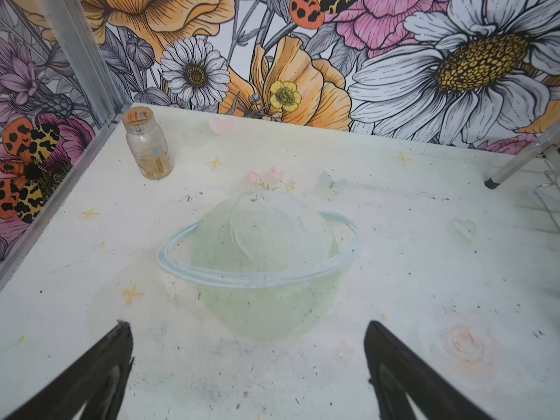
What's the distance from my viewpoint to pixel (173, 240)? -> 30.0 cm
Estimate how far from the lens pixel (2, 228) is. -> 26.0 cm
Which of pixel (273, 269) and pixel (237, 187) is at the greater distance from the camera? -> Pixel (237, 187)
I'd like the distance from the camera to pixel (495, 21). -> 34.3 cm
